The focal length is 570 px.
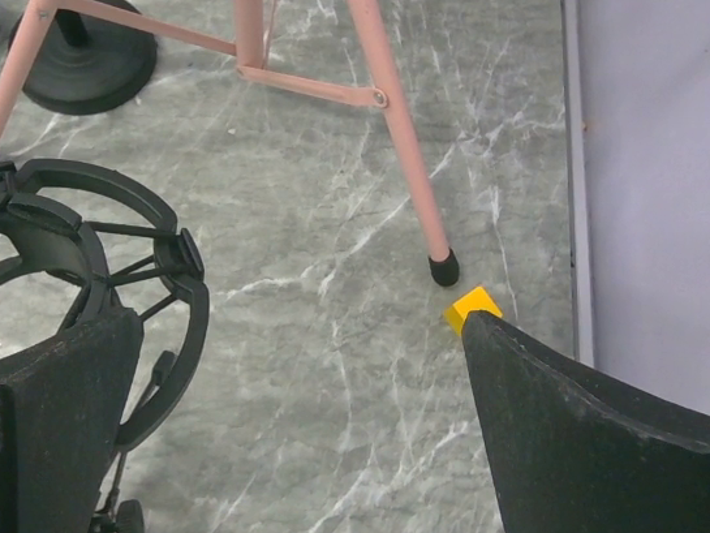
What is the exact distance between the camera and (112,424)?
12.9 centimetres

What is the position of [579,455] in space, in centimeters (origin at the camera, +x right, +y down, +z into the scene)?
(3.3, 2.8, 8.6)

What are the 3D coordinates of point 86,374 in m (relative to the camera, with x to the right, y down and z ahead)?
(-0.056, 0.023, 0.115)

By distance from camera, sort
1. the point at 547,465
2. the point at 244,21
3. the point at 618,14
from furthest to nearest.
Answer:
1. the point at 618,14
2. the point at 244,21
3. the point at 547,465

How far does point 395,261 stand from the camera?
41.2 cm

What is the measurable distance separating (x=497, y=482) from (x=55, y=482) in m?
0.09

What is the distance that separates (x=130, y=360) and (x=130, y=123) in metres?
0.32

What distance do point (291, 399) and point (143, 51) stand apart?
284 millimetres

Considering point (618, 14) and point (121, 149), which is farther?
point (618, 14)

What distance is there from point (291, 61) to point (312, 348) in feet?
0.77

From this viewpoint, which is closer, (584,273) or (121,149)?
(121,149)

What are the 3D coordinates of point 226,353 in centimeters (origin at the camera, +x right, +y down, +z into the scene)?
(-8.6, 5.8, 37.4)

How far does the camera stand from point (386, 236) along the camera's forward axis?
41.7cm

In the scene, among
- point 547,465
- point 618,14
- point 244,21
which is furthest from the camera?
point 618,14

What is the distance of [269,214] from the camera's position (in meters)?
0.41

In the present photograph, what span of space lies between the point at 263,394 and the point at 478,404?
252mm

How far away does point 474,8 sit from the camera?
1.633ft

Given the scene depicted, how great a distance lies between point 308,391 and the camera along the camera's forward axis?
374 millimetres

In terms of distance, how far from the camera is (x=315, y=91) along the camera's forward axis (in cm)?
33.2

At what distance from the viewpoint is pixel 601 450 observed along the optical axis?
79 millimetres

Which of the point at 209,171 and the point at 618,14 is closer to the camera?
the point at 209,171

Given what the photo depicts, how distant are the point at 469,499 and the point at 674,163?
10.20 inches

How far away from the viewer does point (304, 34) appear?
0.46 m
